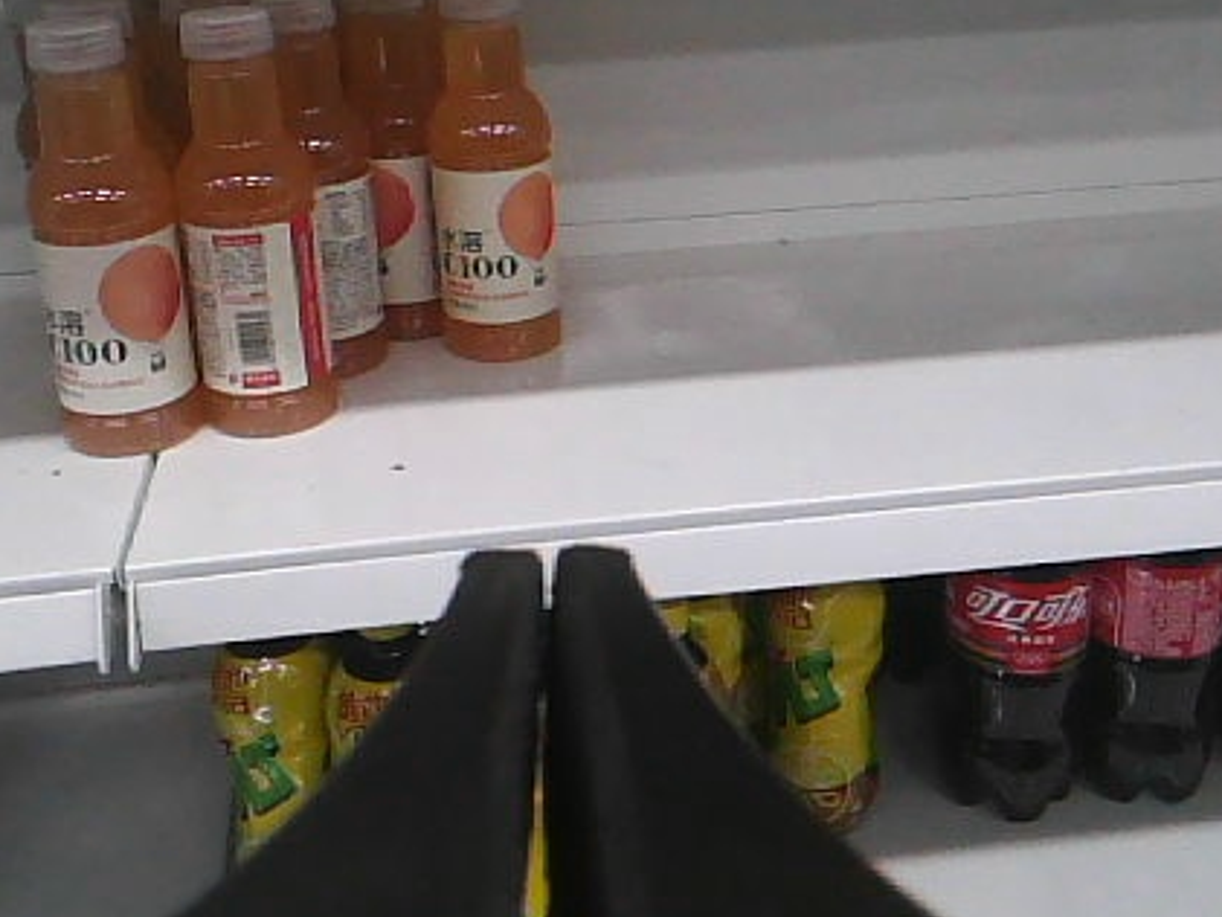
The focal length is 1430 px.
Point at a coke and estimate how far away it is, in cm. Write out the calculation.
Pixel: (1020, 616)
Opposite edges: (953, 692), (1066, 692)
Apparent span = 1066 − 953 = 113 px
Actual span ≈ 6.1 cm
Depth = focal length × actual span / apparent span = 1430 × 6.1 / 113 = 77.2 cm
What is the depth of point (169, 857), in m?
0.853
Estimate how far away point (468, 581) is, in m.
0.106
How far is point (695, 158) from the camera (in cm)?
91.1
